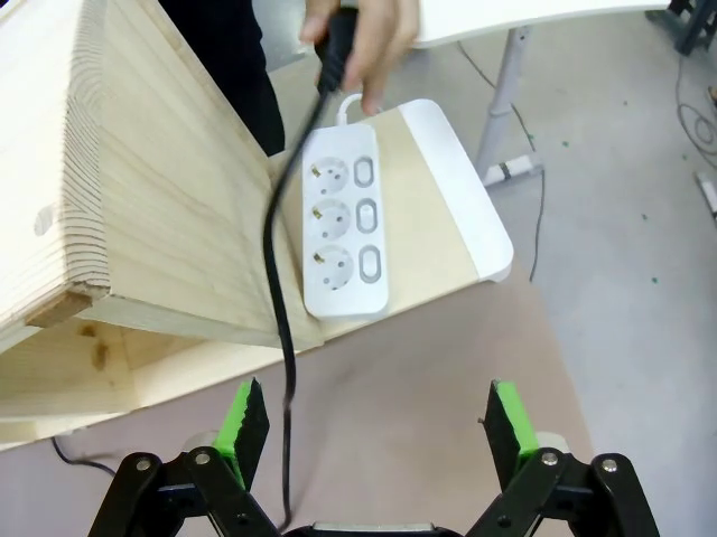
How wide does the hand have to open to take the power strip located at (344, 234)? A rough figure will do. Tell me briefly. Looks like 3 inches.
